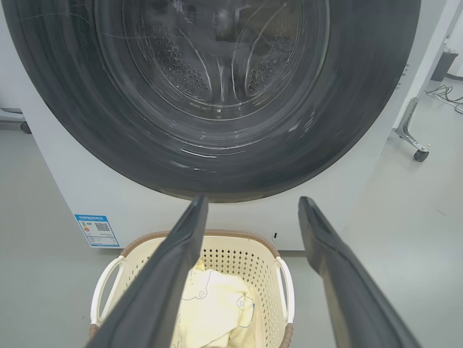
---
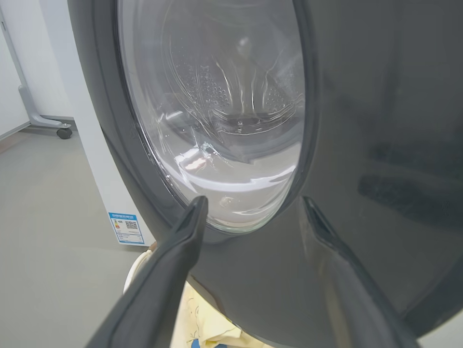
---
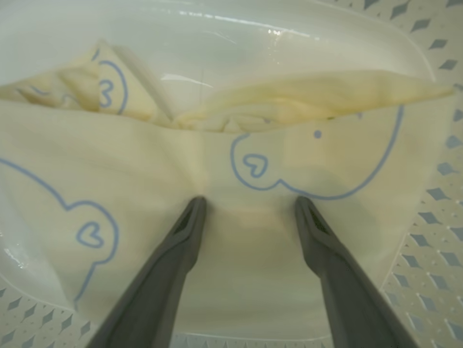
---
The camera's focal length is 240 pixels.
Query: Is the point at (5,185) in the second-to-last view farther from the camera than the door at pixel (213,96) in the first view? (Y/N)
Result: Y
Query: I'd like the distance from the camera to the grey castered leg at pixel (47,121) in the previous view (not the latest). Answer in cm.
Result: 118.5 centimetres
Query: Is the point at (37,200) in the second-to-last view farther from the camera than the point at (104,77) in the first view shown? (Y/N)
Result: Y
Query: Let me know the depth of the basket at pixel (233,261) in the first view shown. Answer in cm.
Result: 49.2 centimetres
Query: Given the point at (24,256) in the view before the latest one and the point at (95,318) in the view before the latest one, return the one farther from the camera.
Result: the point at (24,256) in the view before the latest one
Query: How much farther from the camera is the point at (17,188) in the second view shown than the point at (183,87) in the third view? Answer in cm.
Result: 76.4 centimetres
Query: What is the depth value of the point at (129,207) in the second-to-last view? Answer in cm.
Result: 55.1 centimetres
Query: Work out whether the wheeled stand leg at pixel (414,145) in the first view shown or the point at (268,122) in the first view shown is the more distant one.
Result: the wheeled stand leg at pixel (414,145) in the first view shown
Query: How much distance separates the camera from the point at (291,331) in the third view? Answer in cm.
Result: 12.1 centimetres
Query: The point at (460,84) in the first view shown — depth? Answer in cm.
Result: 222.9 centimetres
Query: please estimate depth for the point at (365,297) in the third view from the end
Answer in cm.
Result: 5.7 centimetres
